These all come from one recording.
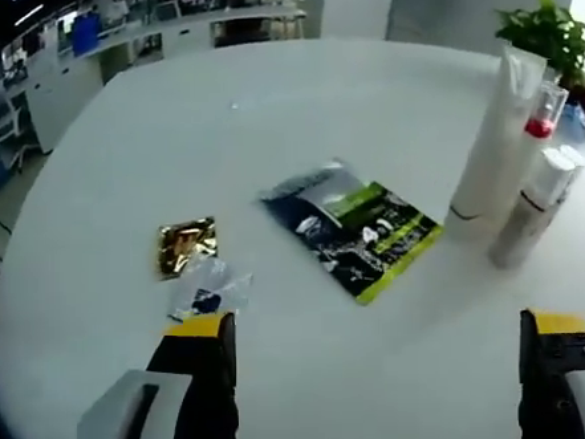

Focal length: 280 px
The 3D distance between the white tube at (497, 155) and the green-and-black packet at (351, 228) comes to 5.7 inches.
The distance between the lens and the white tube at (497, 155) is 6.6 inches.
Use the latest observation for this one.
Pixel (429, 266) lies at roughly 8.8 inches from the camera.
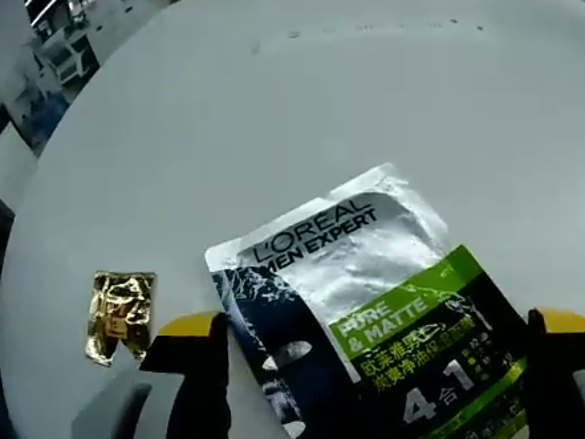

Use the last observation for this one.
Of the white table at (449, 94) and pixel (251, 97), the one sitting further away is pixel (251, 97).
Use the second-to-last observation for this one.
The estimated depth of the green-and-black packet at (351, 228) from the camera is 10.2 inches.
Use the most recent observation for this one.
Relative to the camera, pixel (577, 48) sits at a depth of 7.3 inches.
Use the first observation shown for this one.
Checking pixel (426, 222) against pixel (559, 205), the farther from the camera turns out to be pixel (426, 222).
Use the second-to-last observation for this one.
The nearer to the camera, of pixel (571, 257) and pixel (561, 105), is pixel (561, 105).
